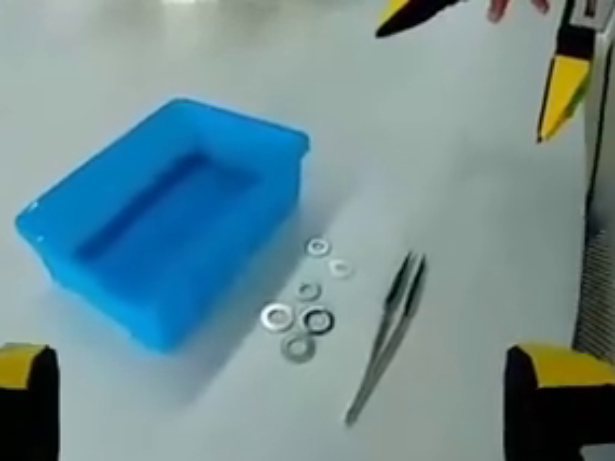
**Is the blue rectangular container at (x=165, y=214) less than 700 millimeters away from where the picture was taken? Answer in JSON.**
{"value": true}

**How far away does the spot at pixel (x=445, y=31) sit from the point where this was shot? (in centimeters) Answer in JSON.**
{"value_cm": 57.5}

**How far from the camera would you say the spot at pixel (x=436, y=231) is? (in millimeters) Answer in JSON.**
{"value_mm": 314}

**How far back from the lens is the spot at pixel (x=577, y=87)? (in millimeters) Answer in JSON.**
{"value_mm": 222}

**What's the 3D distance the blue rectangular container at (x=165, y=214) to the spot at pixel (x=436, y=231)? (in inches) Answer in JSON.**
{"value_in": 7.6}

